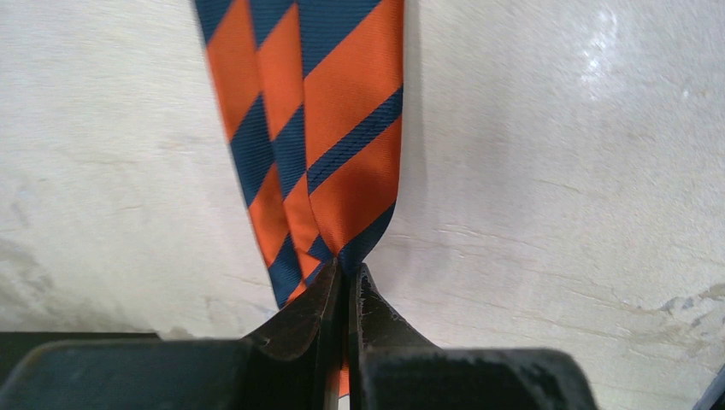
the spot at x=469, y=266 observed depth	18.3 cm
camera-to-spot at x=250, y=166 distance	16.4 cm
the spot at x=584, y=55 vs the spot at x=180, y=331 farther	The spot at x=180, y=331
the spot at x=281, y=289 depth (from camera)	20.1 cm
